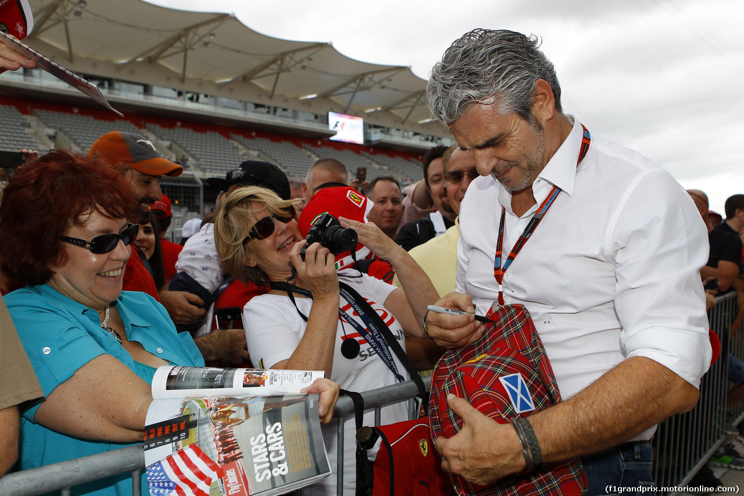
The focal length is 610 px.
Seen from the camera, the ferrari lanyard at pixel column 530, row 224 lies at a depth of 1.12 m.
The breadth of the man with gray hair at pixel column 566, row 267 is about 0.51 m.
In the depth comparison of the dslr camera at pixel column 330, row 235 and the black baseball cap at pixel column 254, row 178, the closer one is the dslr camera.
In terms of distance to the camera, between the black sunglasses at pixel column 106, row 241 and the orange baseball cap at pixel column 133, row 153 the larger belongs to the orange baseball cap.
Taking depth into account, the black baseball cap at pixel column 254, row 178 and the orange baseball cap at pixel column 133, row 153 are 0.39 m apart.
